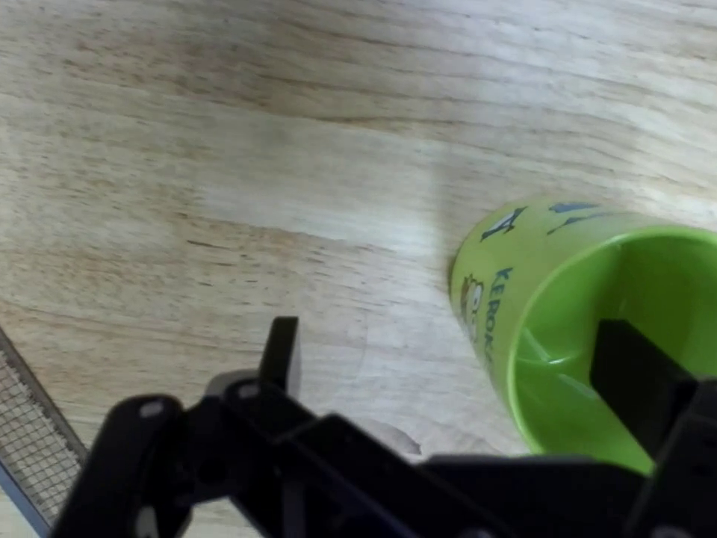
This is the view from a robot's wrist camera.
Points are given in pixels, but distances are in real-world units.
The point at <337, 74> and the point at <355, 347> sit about 124mm from each other.
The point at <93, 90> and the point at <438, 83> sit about 147mm from each other.
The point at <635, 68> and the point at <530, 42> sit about 46mm from each other.
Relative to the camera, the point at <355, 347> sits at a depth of 261mm.
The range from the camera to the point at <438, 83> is 233mm.
